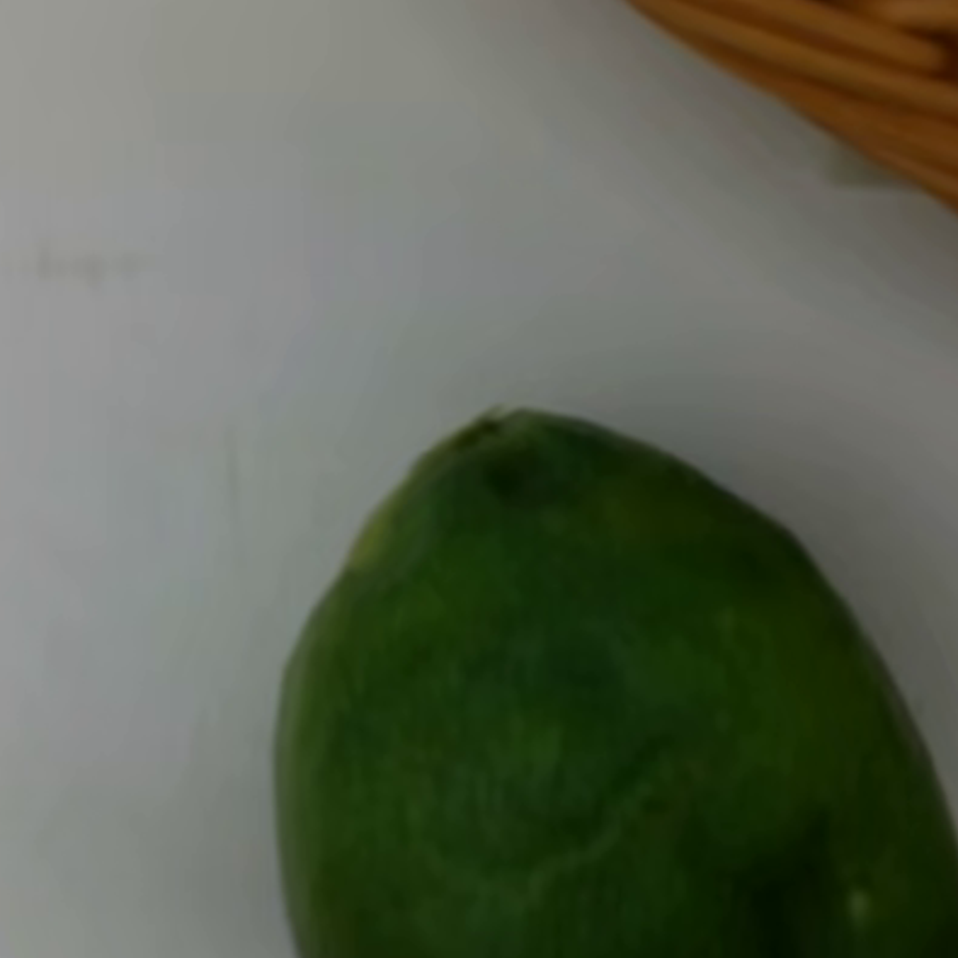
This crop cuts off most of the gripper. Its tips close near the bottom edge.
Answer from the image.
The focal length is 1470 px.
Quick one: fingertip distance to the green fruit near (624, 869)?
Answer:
Estimated at 0.6 in.
